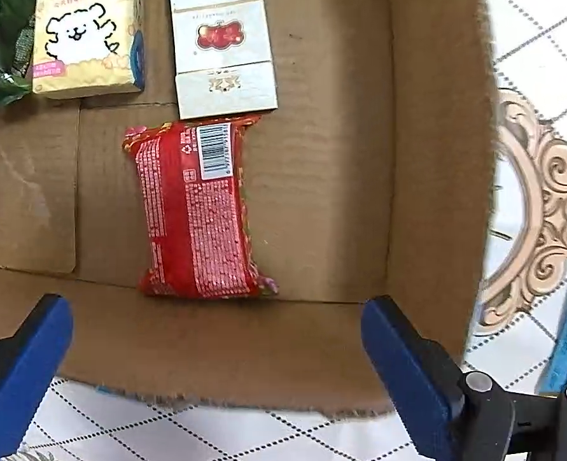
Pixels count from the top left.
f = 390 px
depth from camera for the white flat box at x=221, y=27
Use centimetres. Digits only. 19.6
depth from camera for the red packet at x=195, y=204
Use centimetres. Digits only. 20.1
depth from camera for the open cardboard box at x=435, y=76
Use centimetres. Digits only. 15.6
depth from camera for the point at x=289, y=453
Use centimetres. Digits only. 27.2
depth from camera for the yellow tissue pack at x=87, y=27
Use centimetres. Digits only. 17.1
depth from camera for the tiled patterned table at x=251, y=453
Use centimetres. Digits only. 27.3
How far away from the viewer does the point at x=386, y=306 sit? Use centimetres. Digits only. 11.0
